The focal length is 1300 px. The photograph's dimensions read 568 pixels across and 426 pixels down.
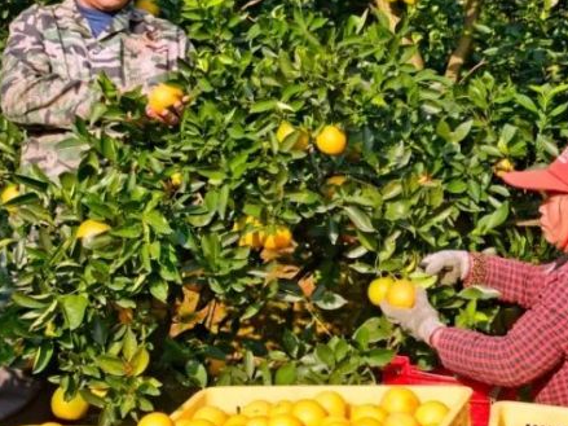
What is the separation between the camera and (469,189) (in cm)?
358

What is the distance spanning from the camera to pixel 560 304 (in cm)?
298

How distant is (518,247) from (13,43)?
5.14ft

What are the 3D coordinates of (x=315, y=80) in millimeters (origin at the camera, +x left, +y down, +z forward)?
(-78, -332, 3275)

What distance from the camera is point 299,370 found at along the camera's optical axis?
11.7 ft

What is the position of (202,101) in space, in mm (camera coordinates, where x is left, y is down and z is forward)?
(202, -277, 3251)

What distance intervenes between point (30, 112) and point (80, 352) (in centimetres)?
85

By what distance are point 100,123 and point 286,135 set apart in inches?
19.2

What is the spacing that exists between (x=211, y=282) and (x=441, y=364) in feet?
2.14

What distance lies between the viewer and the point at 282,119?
128 inches

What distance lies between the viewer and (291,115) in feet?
10.6

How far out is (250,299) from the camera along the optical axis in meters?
3.51

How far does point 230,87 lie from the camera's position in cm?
332

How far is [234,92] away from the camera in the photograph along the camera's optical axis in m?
3.30

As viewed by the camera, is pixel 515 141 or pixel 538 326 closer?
pixel 538 326

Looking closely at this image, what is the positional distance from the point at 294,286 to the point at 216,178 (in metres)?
0.46

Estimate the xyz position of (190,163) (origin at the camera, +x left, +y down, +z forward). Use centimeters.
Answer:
(23, -12, 325)

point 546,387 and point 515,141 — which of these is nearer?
point 546,387

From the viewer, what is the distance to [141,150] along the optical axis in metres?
3.28

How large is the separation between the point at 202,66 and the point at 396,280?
769mm

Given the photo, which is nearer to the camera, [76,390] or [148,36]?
[76,390]
